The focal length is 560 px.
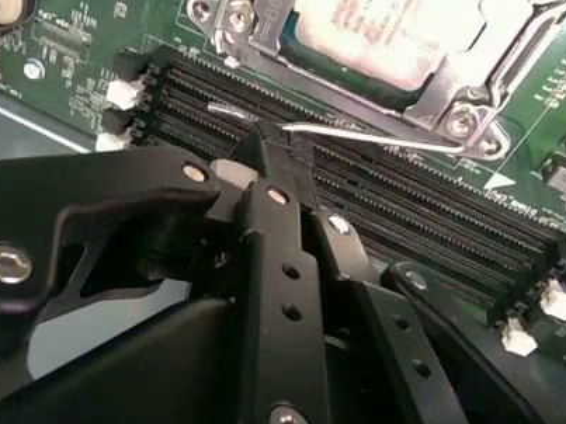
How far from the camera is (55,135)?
19.6 centimetres

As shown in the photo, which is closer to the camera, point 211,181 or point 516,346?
point 211,181

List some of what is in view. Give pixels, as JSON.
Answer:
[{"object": "thin bright wire lever", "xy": [378, 138]}]

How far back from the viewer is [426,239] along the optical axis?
18.9 cm

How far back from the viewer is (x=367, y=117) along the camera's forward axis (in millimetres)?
170

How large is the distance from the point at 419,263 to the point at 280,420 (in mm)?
139

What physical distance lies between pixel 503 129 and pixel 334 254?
3.13 inches

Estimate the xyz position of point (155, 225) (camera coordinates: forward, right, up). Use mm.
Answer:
(103, -24, -2)

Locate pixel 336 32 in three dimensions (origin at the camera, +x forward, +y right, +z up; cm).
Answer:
(15.0, 1.4, 4.8)

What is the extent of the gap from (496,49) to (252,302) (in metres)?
0.10

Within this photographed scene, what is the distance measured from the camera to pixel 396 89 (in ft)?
0.52

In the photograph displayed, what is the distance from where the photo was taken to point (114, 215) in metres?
0.09

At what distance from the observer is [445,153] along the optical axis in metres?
0.17

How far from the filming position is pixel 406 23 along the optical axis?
0.14m

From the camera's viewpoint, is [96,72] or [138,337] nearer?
[138,337]

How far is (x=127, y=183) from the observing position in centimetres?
9.5

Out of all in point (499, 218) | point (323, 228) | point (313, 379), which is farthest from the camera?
point (499, 218)
